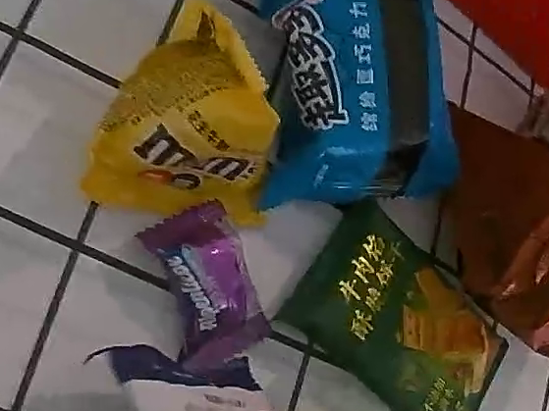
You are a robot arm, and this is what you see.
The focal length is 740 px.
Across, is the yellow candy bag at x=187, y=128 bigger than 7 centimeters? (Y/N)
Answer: N
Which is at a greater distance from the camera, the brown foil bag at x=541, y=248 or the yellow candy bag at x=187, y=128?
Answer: the brown foil bag
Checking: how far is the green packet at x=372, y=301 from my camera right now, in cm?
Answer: 21.1 centimeters
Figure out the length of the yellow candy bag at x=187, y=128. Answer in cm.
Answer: 5.8 centimeters
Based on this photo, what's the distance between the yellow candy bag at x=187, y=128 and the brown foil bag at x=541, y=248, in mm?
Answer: 116 millimeters
